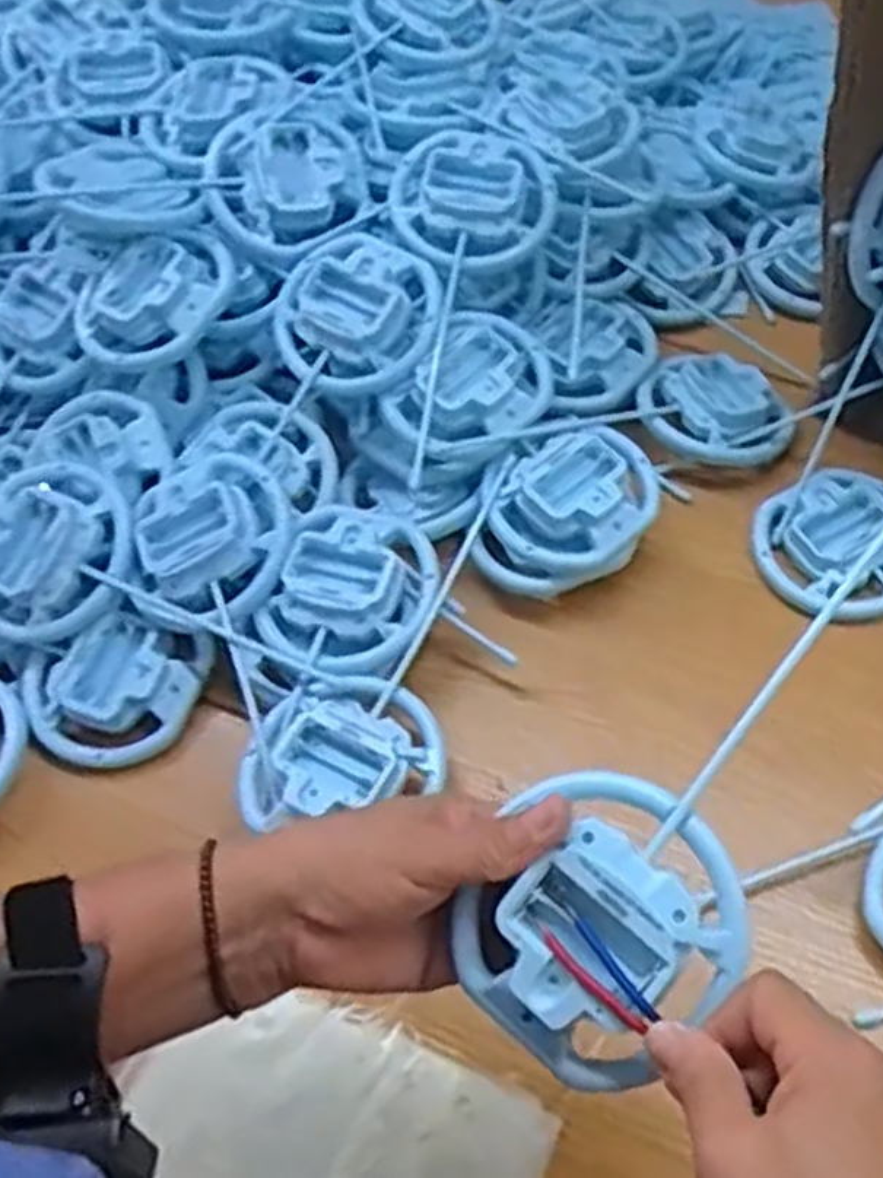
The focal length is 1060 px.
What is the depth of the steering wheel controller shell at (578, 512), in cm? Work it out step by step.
Opposite edges: (614, 429), (516, 595)
True size ≈ 11.5 cm
Apparent size = √((614 - 516)² + (595 - 429)²) = 193 px
Depth = focal length × true size / apparent size = 1060 × 11.5 / 193 = 63.2 cm
